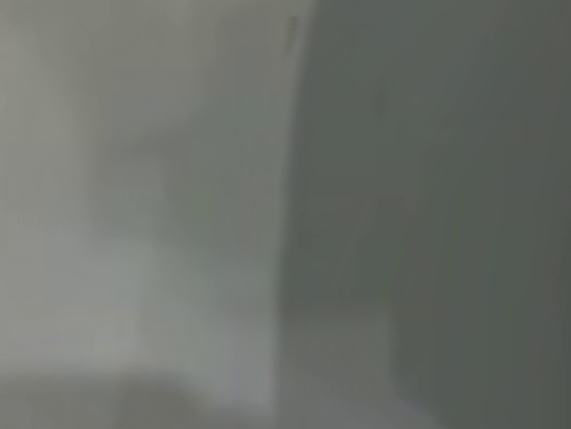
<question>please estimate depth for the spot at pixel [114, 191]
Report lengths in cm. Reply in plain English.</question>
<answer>About 25.1 cm from the camera.</answer>
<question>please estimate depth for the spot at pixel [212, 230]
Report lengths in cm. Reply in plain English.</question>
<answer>About 25.6 cm from the camera.</answer>
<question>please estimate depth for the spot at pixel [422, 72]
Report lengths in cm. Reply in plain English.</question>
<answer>About 27.4 cm from the camera.</answer>
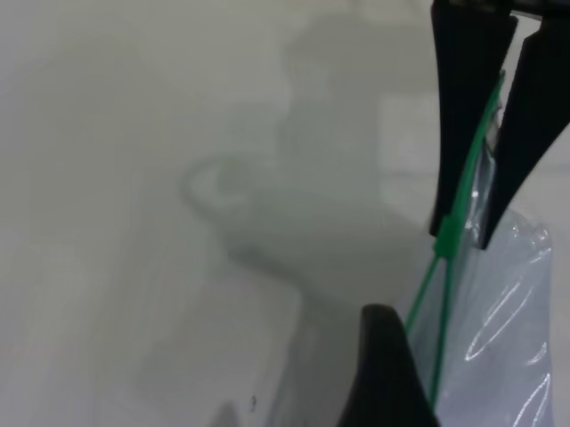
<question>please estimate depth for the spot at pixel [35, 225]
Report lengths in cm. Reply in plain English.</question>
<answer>About 31.0 cm from the camera.</answer>
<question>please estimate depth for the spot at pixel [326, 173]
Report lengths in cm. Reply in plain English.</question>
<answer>About 35.5 cm from the camera.</answer>
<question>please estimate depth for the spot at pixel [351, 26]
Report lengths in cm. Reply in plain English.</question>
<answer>About 40.6 cm from the camera.</answer>
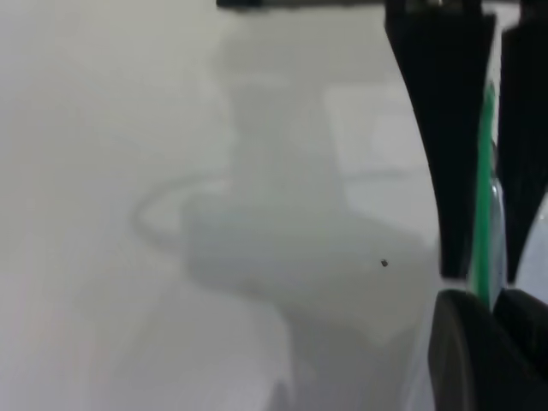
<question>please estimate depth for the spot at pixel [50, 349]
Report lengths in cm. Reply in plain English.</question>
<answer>About 27.3 cm from the camera.</answer>
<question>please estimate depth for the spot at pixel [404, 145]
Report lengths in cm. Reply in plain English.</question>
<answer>About 34.7 cm from the camera.</answer>
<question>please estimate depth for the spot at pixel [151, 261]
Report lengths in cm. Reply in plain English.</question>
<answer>About 29.7 cm from the camera.</answer>
